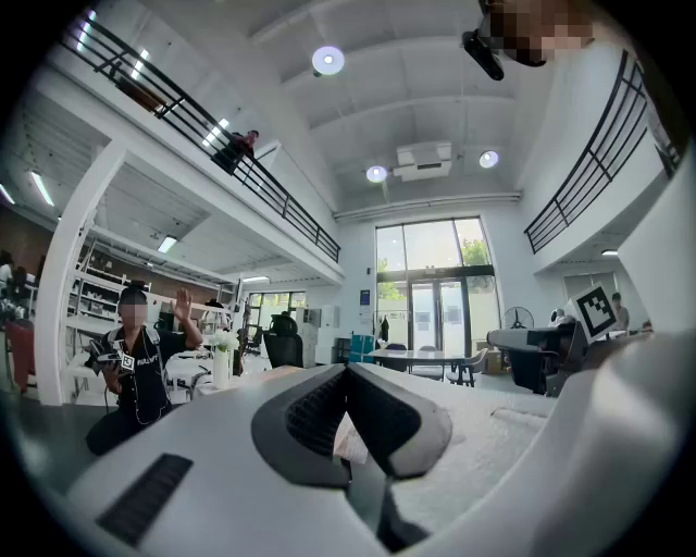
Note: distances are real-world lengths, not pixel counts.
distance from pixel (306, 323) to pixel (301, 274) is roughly 5.0 feet
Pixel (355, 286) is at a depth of 16.3 feet.
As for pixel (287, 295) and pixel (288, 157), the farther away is pixel (287, 295).
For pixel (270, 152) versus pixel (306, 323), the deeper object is pixel (306, 323).
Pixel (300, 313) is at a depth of 16.2 feet.
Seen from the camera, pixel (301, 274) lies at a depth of 16.8 feet.
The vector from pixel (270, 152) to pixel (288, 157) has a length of 1.5 feet.
